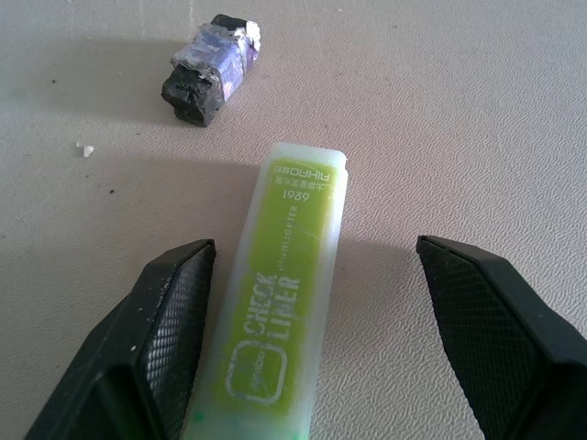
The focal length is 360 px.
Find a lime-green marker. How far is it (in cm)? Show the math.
Position in the image: (283, 302)
Edge pixels: (226, 290), (327, 305)
Apparent size = √((327 - 226)² + (305 - 290)²) = 102 px
True size ≈ 2.3 cm
Distance from the camera = focal length × true size / apparent size = 360 × 2.3 / 102 = 8.1 cm
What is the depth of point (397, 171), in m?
0.116
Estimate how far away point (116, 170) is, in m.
0.114
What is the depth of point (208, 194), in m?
0.112
